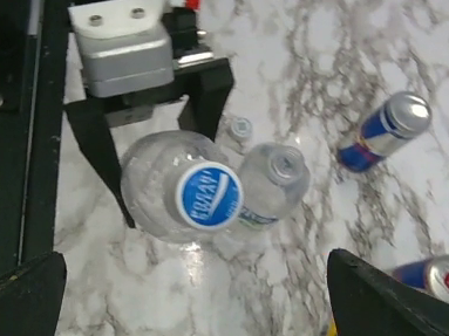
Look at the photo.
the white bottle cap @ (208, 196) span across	1.1 in
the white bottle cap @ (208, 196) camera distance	7.5 in
